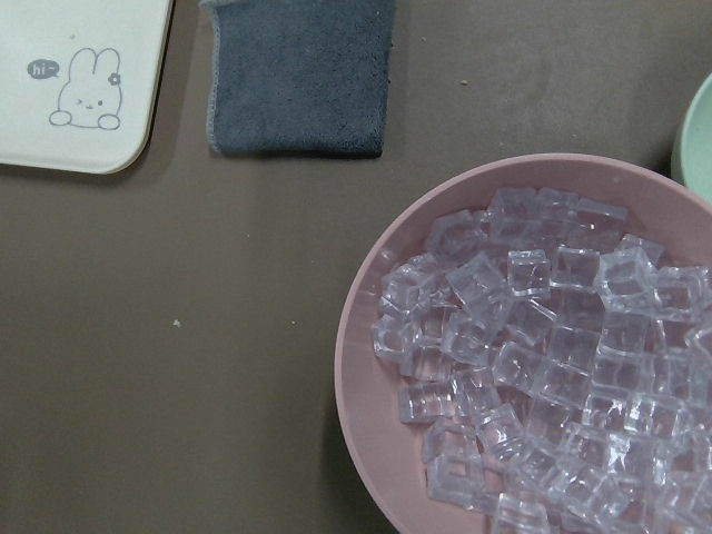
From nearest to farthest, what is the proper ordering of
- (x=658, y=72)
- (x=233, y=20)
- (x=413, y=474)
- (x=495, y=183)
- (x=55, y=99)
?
(x=495, y=183) → (x=413, y=474) → (x=658, y=72) → (x=233, y=20) → (x=55, y=99)

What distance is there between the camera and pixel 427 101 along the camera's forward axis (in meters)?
0.351

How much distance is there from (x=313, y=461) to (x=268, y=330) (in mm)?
91

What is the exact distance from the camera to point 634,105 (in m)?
0.329

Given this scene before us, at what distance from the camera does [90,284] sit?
37.6 cm

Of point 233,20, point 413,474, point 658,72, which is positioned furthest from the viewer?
point 233,20

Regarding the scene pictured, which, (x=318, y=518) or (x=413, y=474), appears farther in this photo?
(x=318, y=518)

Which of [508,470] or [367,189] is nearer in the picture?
[508,470]

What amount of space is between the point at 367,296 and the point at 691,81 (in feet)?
0.833

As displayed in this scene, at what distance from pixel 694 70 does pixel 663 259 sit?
0.150 metres

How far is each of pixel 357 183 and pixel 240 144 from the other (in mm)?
85

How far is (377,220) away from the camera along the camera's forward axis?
0.347 m

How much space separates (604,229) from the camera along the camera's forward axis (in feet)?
0.866

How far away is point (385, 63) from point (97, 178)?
0.747 feet

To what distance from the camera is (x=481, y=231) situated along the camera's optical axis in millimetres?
273

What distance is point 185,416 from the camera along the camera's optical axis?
1.164 ft

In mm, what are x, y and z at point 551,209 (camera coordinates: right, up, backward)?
(99, 28, -262)

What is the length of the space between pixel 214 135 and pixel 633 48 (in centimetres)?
28.4

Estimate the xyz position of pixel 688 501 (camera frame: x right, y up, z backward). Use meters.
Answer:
(0.151, -0.107, -0.233)

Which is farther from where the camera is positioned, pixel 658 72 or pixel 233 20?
pixel 233 20

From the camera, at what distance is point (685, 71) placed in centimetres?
32.6

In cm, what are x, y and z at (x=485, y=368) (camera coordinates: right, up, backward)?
(7.1, -5.7, -28.4)

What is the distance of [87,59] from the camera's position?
39.4 centimetres
